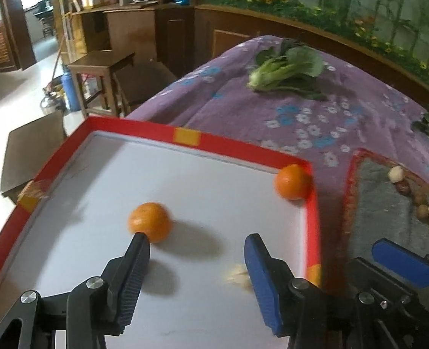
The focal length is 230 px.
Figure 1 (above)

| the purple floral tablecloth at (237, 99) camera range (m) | 0.364 |
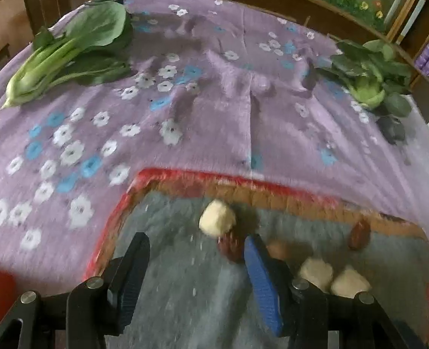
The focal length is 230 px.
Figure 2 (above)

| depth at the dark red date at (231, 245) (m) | 0.159 |
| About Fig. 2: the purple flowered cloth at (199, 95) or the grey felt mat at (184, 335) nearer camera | grey felt mat |
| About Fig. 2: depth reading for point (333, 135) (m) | 0.270 |
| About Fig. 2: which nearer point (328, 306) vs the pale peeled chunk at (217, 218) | point (328, 306) |
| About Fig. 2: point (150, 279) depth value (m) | 0.149 |
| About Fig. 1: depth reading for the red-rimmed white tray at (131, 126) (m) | 0.249 |
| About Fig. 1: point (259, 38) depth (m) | 0.611 |
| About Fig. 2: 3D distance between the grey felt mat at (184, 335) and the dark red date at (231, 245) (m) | 0.074 |
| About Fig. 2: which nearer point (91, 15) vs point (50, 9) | point (91, 15) |
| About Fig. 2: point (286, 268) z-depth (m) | 0.090 |
